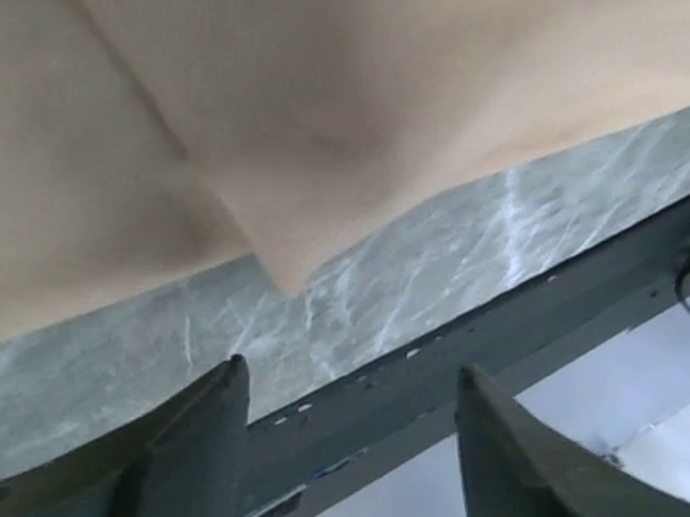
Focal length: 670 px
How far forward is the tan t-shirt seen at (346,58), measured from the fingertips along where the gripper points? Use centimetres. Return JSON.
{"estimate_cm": 5.4}

